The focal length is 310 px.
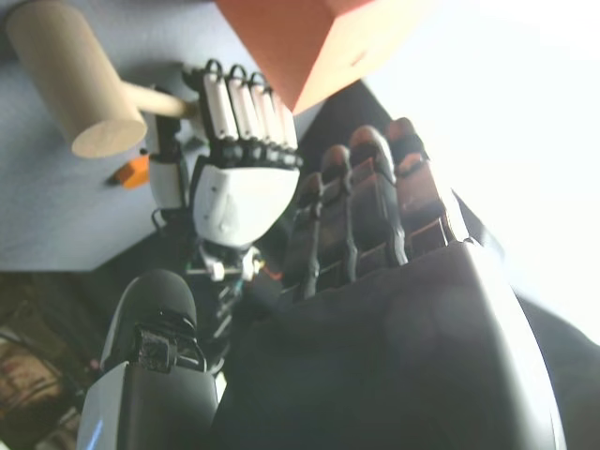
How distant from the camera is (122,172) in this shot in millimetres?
374

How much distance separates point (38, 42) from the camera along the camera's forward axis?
151mm

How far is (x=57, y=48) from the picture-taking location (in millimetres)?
153

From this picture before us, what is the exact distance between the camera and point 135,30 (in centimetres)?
21.3

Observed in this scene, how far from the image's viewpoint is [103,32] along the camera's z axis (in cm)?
19.8

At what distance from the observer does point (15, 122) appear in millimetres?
212

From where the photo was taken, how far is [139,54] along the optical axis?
0.769 ft

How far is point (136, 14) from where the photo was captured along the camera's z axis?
0.665 ft

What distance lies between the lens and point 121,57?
0.23m
